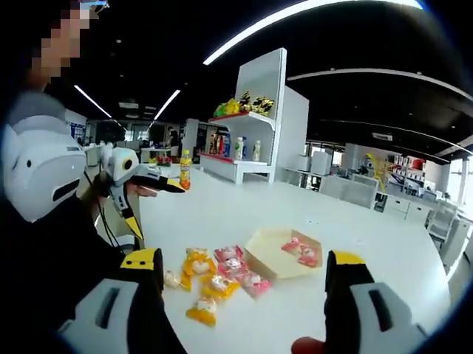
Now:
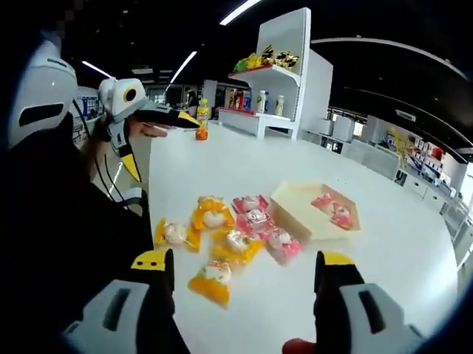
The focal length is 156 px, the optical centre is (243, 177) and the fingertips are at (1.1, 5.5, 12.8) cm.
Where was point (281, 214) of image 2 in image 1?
[253, 261]
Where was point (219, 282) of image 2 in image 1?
[208, 311]
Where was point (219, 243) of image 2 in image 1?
[205, 285]
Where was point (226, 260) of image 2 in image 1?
[211, 297]
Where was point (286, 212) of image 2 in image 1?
[257, 259]
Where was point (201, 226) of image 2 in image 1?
[191, 273]
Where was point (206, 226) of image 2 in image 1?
[195, 273]
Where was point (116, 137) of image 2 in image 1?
[118, 199]
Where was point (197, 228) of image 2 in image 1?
[188, 274]
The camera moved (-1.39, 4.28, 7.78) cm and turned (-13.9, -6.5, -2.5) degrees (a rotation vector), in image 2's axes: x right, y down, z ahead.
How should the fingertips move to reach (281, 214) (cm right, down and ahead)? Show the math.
Match in image 1: (253, 261)
Lens distortion: too large to triangulate
Depth ≈ 27.1 cm
Right of the camera ≈ 7.0 cm
Down from the camera ≈ 6.7 cm
From the fingertips = (right, down, depth) - fingertips = (7.0, 6.7, 27.1) - (1.1, 5.5, 12.8) = (5.9, 1.2, 14.3) cm
Between the fingers? no
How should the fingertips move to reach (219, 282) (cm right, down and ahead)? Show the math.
Match in image 1: (208, 311)
Lens distortion: too large to triangulate
Depth ≈ 14.2 cm
Right of the camera ≈ -2.6 cm
Down from the camera ≈ 11.7 cm
From the fingertips = (right, down, depth) - fingertips = (-2.6, 11.7, 14.2) - (1.1, 5.5, 12.8) = (-3.7, 6.2, 1.4) cm
Between the fingers? no
